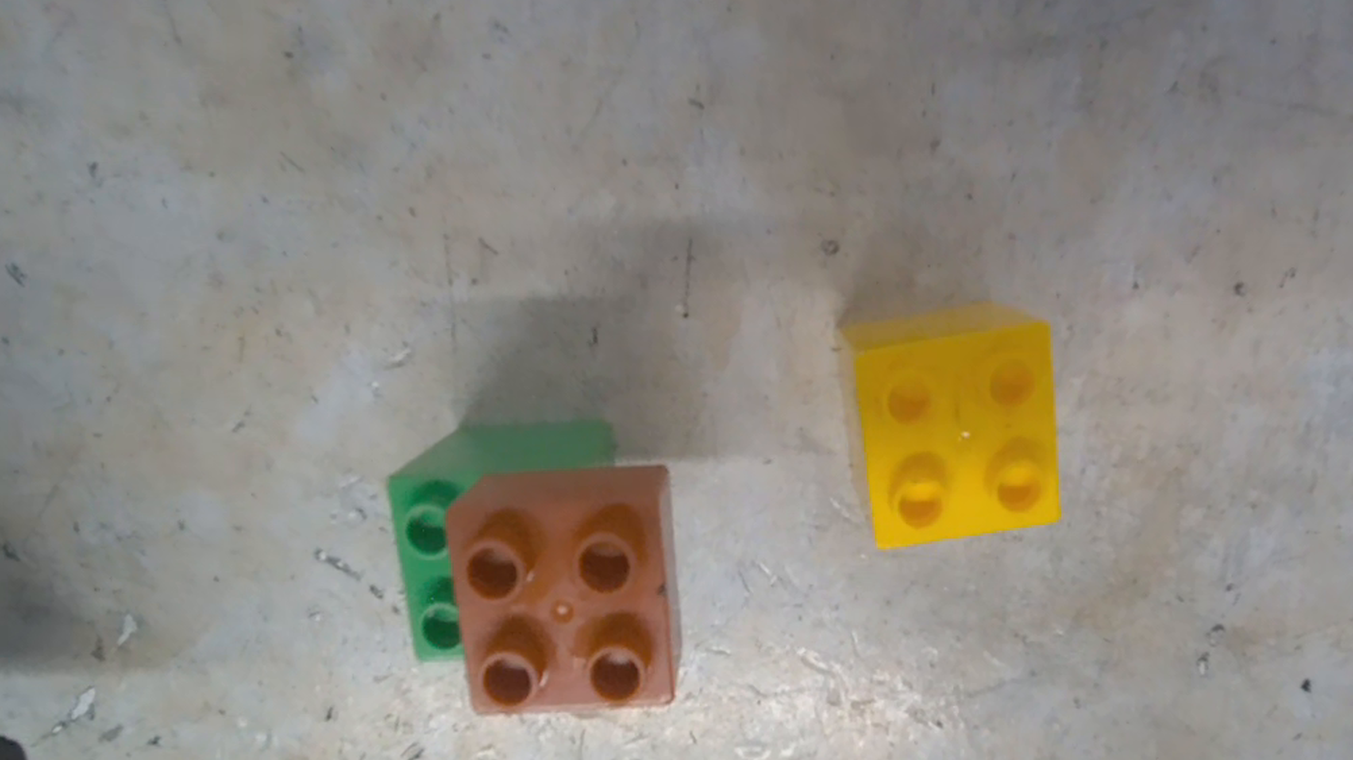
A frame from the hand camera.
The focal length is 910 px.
I'd like to know the width of the square orange-brown brick. Roughly is fine.
roughly 32 mm
Find the depth of the square orange-brown brick. Roughly is fine.
roughly 136 mm
